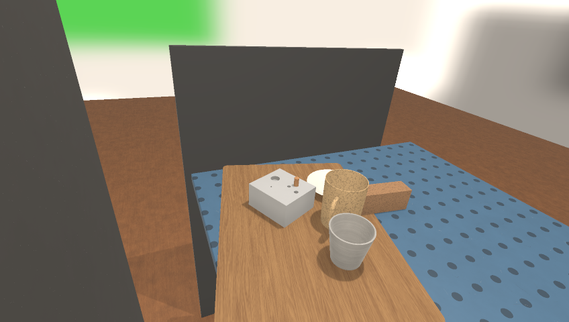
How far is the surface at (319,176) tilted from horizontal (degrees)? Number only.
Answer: 31
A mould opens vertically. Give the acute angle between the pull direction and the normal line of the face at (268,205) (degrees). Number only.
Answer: 90
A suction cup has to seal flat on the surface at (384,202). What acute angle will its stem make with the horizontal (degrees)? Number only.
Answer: 0
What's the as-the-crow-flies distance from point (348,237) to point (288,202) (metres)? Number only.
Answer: 0.15
